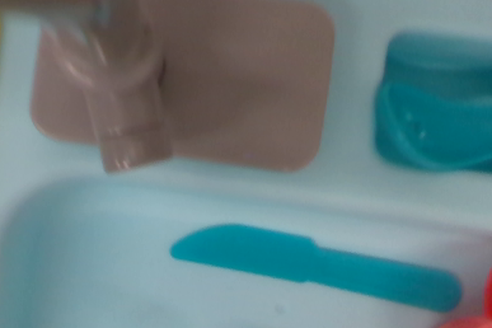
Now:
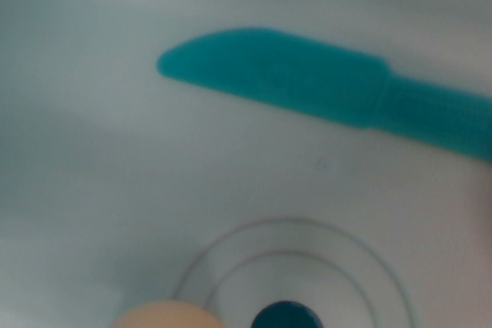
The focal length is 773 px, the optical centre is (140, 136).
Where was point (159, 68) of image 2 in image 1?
[171, 253]
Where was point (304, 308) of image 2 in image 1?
out of view
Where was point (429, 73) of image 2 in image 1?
[340, 245]
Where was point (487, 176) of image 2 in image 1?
[383, 307]
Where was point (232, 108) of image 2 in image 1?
[219, 275]
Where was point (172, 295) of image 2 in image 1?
out of view
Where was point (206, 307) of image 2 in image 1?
out of view
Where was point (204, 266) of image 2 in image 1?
out of view
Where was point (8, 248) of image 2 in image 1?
out of view
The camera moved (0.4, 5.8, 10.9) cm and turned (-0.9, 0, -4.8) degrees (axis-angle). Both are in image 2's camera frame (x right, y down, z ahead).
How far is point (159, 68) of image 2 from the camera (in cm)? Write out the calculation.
In image 1: (171, 253)
Lens distortion: small
Without the rotation = (171, 253) rotated by (0.9, 0, 4.8) degrees = (162, 243)
Shift in y = 243 - 68 = 175 px
Pixels from centre = 243 - 136 = 107 px
Depth = (focal length * move down - pixels from centre * move ahead) / shift = (773 * 5.8 - 107 * 10.9) / 175 = (4483.4 - 1166.3) / 175 = 3317.1 / 175 = 19.0 cm
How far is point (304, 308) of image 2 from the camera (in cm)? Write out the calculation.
In image 1: out of view, so can't triangulate
Depth by eye ~ 18.7 cm
